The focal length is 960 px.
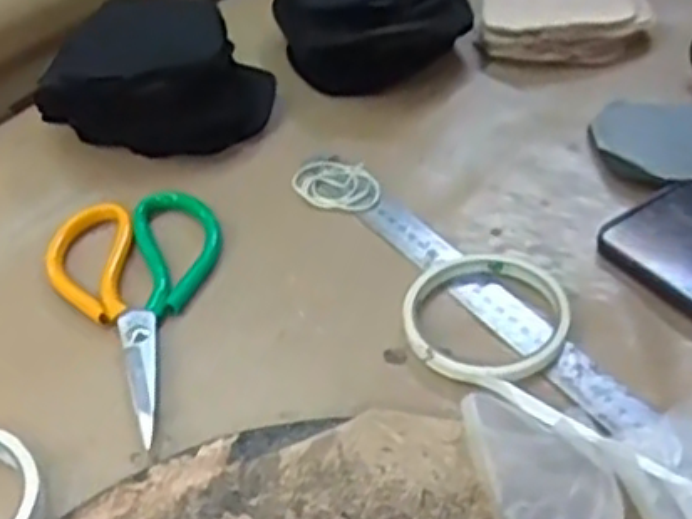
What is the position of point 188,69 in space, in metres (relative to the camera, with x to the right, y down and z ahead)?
(-0.095, -0.114, 0.589)

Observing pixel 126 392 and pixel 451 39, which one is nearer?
pixel 126 392

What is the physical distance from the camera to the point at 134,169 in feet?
1.989

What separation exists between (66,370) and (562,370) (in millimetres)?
262

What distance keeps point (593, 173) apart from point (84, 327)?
316 millimetres

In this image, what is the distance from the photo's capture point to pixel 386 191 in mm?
586

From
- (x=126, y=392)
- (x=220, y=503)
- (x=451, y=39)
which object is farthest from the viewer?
(x=451, y=39)

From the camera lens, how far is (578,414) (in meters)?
0.469

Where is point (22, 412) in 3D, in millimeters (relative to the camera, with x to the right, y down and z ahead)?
(-169, 80, 495)

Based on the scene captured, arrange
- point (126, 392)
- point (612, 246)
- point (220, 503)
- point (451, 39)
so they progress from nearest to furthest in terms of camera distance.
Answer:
point (220, 503) < point (126, 392) < point (612, 246) < point (451, 39)

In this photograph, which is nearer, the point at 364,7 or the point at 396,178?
the point at 396,178

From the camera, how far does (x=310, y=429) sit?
45.9cm

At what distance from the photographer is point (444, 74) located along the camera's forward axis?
25.83 inches

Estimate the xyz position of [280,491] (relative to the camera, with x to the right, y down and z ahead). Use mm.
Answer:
(-30, 106, 431)

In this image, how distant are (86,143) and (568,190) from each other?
30.2 cm

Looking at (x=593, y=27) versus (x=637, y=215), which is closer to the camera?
(x=637, y=215)

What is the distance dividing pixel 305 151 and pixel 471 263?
5.47 inches

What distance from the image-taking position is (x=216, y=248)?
22.21 inches

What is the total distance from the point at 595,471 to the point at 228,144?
12.34 inches

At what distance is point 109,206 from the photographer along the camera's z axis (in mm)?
572

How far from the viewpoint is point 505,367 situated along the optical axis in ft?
1.587

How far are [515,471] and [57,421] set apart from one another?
23.4 centimetres

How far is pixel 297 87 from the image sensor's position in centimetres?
65.4
